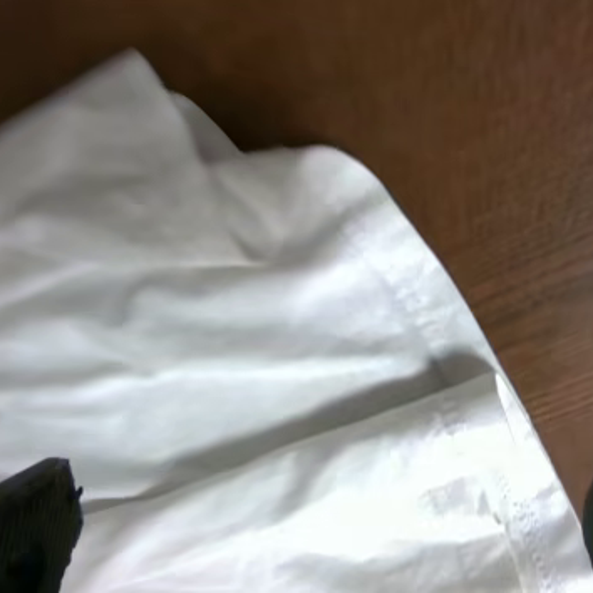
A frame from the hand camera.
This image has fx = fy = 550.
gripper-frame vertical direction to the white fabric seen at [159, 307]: down
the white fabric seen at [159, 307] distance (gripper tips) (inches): 5.5
